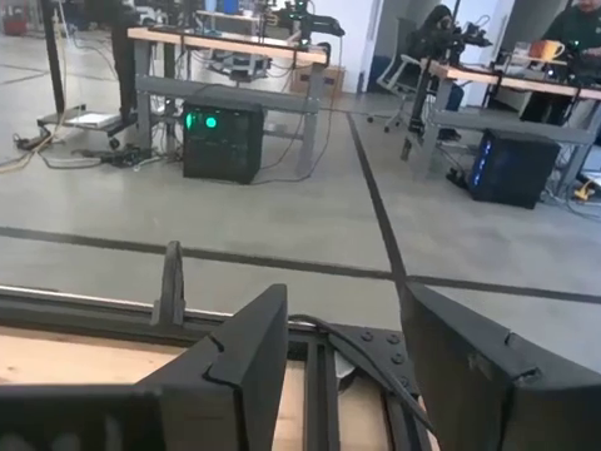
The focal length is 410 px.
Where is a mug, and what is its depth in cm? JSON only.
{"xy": [547, 49], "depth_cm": 288.0}
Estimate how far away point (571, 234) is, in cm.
260.6
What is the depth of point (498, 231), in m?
2.53
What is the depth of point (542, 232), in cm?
259.2
